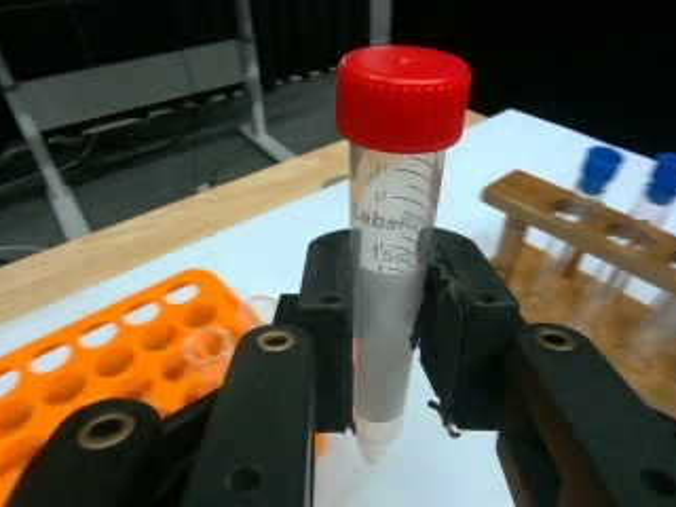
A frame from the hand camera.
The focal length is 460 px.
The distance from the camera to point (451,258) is 89 millimetres.
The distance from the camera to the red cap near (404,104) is 65 millimetres.
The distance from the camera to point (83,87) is 1438 millimetres.
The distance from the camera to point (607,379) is 60 millimetres.
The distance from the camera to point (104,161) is 1753 millimetres.
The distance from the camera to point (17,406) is 200 millimetres.
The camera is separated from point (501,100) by 1254 millimetres.
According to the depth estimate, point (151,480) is 56 millimetres from the camera.
